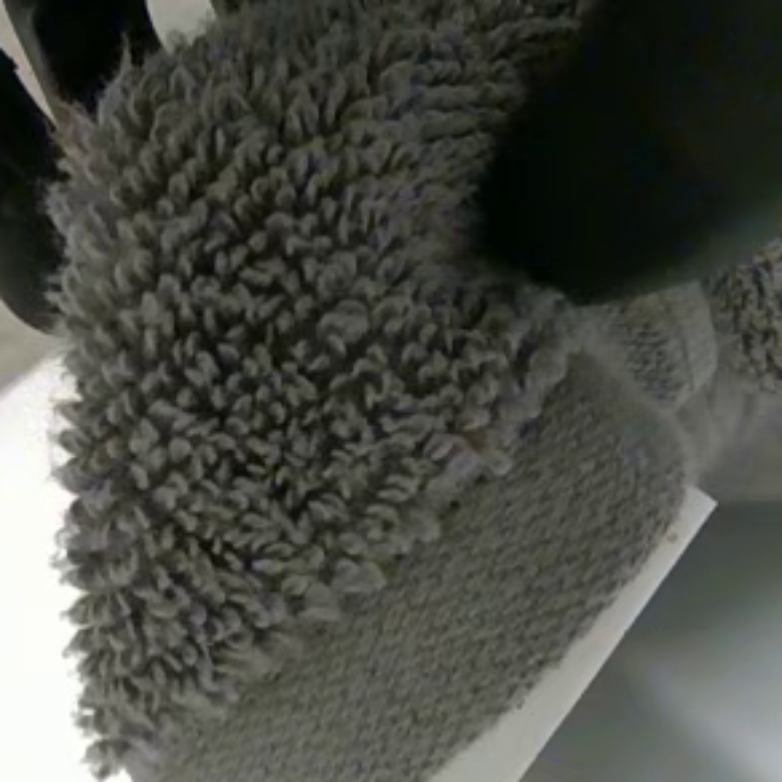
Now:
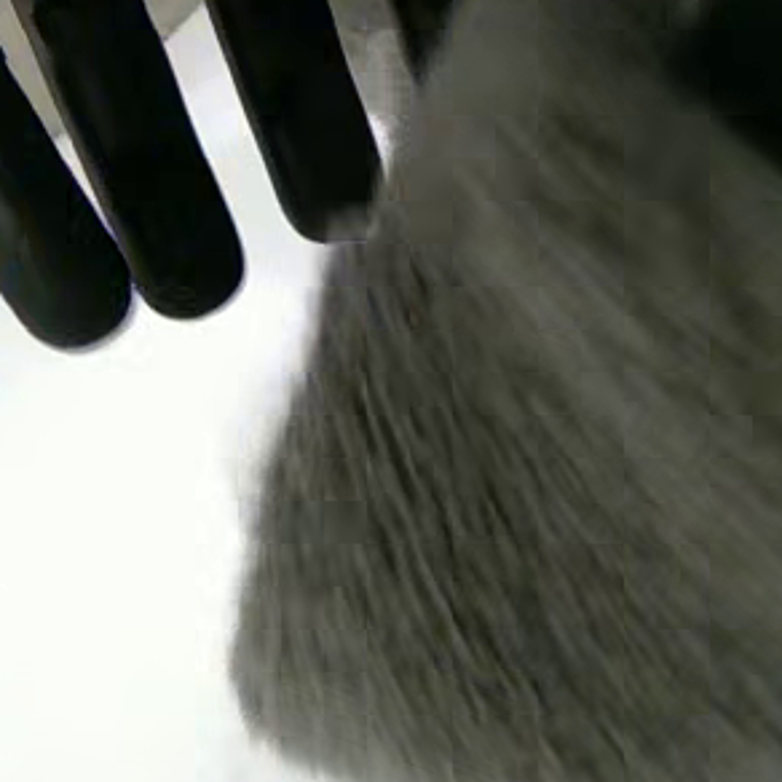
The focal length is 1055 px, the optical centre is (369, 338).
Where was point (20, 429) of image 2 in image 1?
out of view
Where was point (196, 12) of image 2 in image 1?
hidden
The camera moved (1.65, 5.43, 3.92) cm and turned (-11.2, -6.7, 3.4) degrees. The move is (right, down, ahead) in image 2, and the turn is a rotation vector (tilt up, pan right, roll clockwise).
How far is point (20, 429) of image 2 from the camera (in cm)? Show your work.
Same point in image 1: out of view, so can't triangulate
Depth by eye ≈ 36.4 cm
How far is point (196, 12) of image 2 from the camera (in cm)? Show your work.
Same point in image 1: hidden, so can't triangulate
Depth by eye ≈ 63.7 cm
